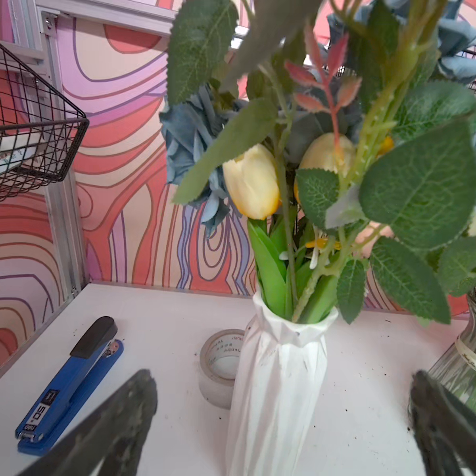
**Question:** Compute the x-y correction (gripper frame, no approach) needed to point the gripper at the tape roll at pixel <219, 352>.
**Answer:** 9.4 cm to the left, 26.7 cm down.

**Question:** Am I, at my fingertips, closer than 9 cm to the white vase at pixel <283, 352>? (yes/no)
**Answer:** No.

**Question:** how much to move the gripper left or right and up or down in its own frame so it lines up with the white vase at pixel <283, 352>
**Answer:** 0.4 cm to the right, 7.8 cm down.

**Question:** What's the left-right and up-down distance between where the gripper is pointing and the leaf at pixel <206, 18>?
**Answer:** 3.1 cm to the left, 11.4 cm up.

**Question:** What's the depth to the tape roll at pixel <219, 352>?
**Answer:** 43.1 cm.

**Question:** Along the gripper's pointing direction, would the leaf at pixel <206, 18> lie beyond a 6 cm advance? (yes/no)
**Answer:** Yes.

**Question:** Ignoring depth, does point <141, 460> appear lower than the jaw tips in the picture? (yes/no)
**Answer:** Yes.

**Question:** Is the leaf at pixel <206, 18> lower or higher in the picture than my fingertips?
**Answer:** Higher.

